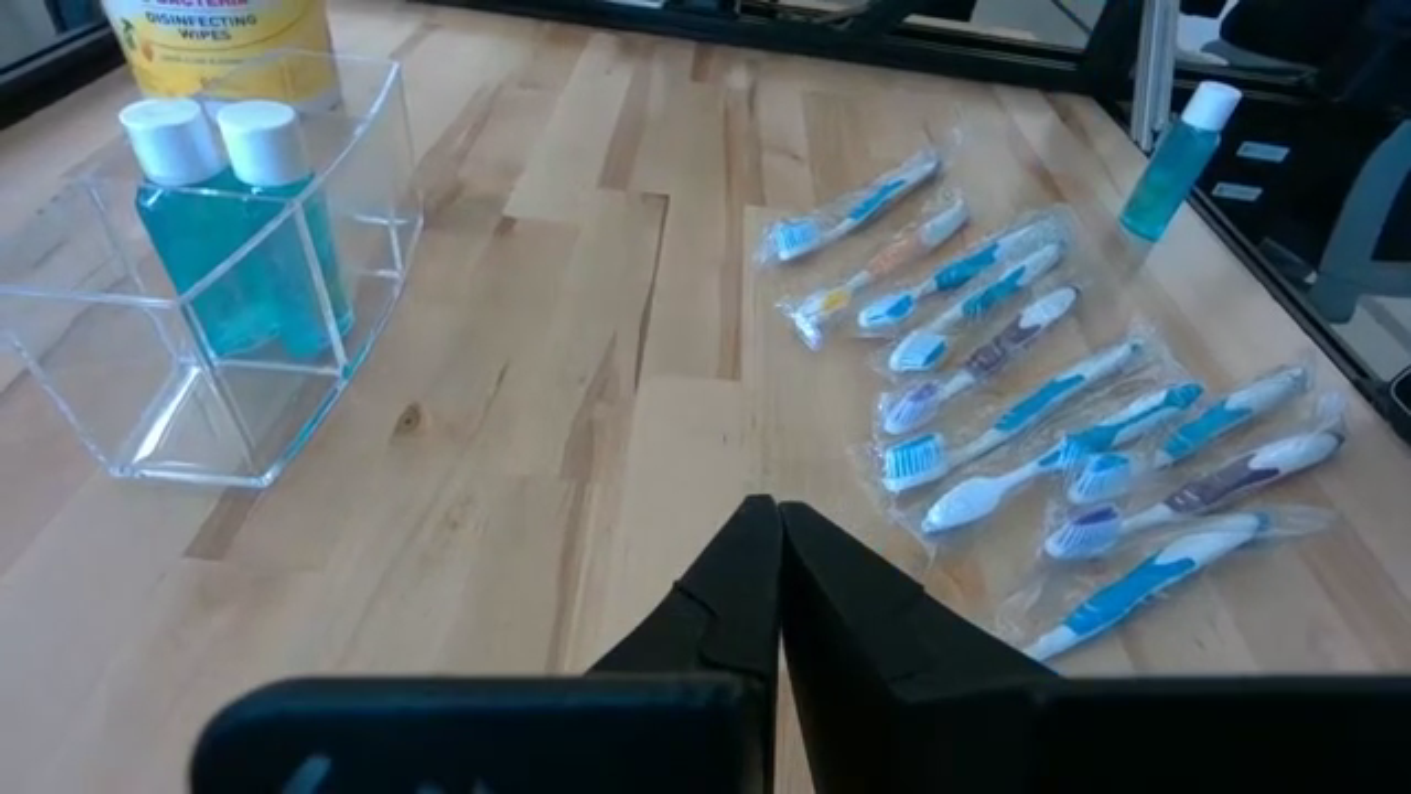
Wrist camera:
> Would it be a mistake to say the white cap near (164, 122) is farther from the camera than the blue bottle near (1187, 144)?
A) no
B) yes
B
> When pixel columns are numbered from the right, which object has the smaller column index, the white cap near (164, 122) or the blue bottle near (1187, 144)?
A) the white cap
B) the blue bottle
B
> Copying the photo's arrangement of the blue bottle near (1187, 144) and the white cap near (164, 122) onto a shelf, which side would the blue bottle near (1187, 144) occupy, right or left?
A) right
B) left
A
> Suppose a radar at the camera lens pinged once. Would the echo off the blue bottle near (1187, 144) arrive before the echo off the white cap near (164, 122)?
A) no
B) yes
A
